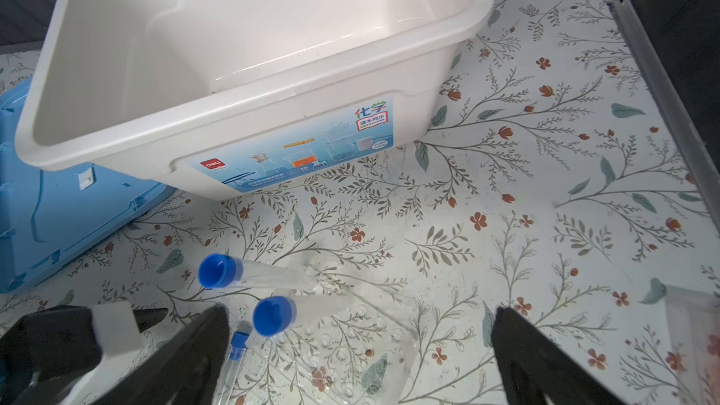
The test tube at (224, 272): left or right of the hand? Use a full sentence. To line up with the test tube at (224, 272), the gripper must shift left.
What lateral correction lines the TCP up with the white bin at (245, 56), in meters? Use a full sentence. Centering the tool tip on the white bin at (245, 56) calls for a sideways translation of 0.156 m to the left.
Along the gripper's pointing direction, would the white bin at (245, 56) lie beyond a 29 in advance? no
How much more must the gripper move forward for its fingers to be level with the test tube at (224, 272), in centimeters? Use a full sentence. The approach-axis offset between the TCP and the test tube at (224, 272) is 3.8 cm.
